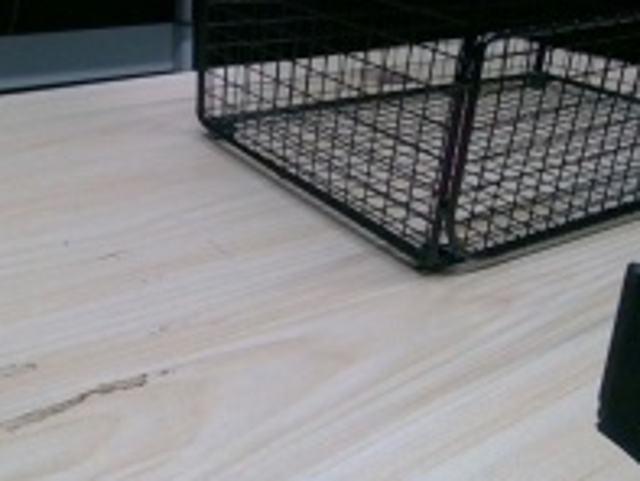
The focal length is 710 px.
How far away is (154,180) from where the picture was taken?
368mm

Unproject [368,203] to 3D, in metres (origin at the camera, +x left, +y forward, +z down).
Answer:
(-0.023, 0.363, -0.019)

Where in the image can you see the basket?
(534, 63)

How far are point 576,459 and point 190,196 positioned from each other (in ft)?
0.700

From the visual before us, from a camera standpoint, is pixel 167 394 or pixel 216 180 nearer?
pixel 167 394

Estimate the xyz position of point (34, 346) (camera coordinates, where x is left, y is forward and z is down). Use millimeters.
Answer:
(99, 233, 37)

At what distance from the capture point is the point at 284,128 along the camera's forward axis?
1.482ft

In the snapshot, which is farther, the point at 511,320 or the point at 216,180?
the point at 216,180

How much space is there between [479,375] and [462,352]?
0.013 metres

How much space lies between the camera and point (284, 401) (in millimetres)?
224

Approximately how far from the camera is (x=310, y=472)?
0.652 ft

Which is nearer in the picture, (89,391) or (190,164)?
(89,391)

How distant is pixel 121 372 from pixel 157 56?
1.615m

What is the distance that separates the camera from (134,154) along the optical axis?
1.311 feet

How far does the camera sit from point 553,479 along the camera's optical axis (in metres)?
0.209

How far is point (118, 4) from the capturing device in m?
1.997

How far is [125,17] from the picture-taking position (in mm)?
2029

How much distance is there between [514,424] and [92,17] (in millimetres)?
2023
